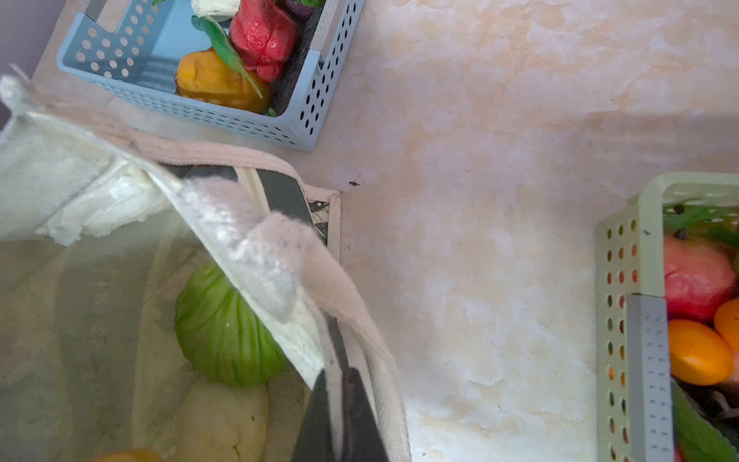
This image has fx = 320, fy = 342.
How far is the spot at pixel x=346, y=439 from where the picture was taken?

71 mm.

Work out how far the spot at pixel x=509, y=247 is from the spot at pixel x=521, y=345.

72 mm.

What's the camera depth reading for the spot at pixel x=521, y=345?

266 mm.

From the camera's point of view, is the spot at pixel x=522, y=337 more than 200 mm away? (Y/N)

Y.

